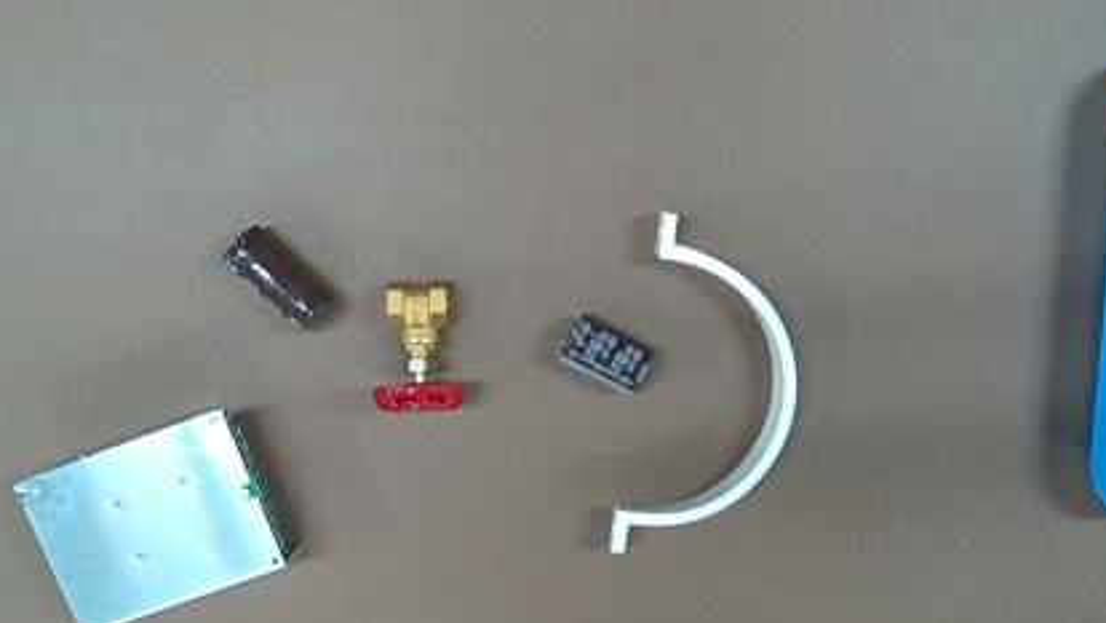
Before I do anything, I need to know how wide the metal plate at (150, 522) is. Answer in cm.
13.1 cm
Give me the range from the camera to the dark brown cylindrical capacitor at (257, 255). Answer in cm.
57.8 cm
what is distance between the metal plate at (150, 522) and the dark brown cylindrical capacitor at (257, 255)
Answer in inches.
6.5 in
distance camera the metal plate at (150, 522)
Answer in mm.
588 mm
